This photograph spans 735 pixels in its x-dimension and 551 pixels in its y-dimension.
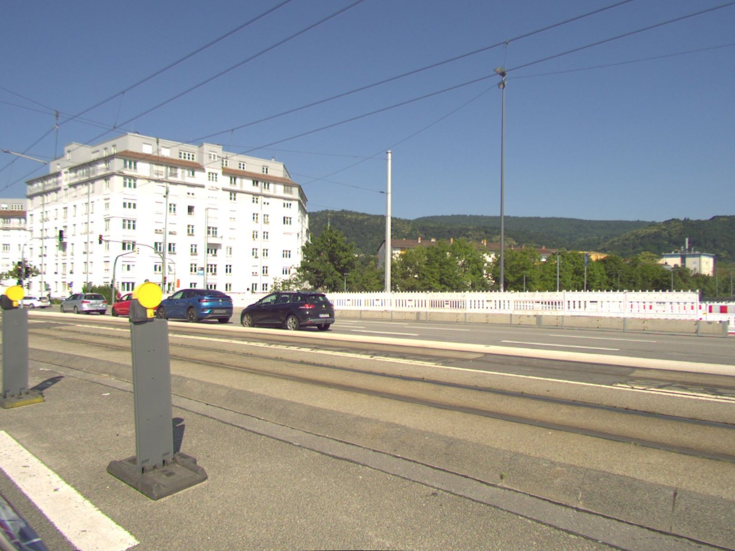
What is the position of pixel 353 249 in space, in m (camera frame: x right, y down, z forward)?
(-1.98, -3.57, 63.45)

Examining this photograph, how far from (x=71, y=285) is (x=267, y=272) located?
27802 mm

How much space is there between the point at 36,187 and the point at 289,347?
3464 inches

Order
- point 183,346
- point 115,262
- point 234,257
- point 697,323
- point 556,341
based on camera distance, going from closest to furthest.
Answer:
point 183,346 < point 556,341 < point 697,323 < point 115,262 < point 234,257

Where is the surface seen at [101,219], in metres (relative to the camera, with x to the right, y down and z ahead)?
(-37.07, -7.58, 63.10)

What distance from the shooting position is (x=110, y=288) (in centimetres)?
5717

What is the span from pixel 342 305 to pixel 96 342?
15.8 meters

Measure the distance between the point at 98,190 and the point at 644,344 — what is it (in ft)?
229

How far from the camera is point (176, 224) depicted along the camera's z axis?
6661 centimetres

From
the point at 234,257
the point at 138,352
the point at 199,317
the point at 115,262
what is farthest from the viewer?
the point at 234,257

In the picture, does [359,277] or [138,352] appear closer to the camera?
[138,352]

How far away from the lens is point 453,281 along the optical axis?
69.6m

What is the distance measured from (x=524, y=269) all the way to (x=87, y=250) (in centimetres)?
6865

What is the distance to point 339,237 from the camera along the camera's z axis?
6418 centimetres

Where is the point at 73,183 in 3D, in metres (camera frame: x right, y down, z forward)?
(-44.75, -13.60, 68.70)

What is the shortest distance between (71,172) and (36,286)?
2107cm

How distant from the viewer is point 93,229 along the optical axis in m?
64.5

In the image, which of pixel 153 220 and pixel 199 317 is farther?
pixel 153 220

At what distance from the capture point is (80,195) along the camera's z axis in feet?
220

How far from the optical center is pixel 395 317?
23721 mm

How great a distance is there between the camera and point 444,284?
71849 millimetres

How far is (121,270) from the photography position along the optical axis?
62307 millimetres

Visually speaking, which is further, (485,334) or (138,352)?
(485,334)
